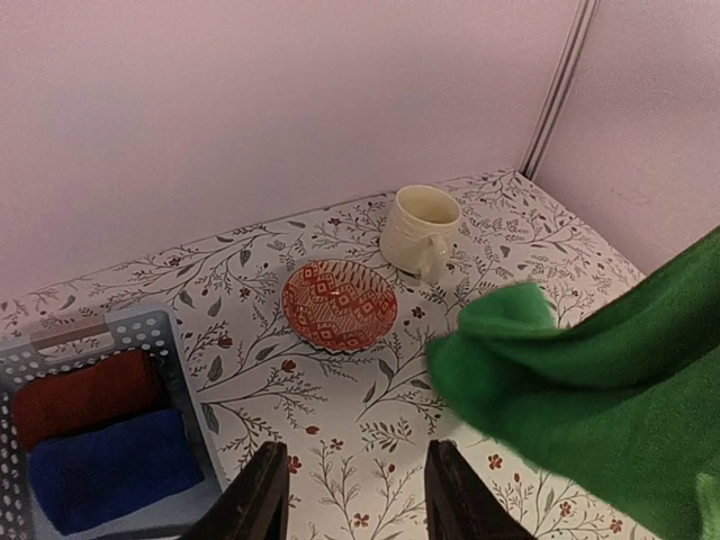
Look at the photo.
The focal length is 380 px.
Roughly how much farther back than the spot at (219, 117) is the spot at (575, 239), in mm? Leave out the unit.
250

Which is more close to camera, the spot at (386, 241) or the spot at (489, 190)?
spot at (386, 241)

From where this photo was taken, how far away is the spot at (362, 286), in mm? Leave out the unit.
431

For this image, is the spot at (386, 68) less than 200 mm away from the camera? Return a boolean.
False

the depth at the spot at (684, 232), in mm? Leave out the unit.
558

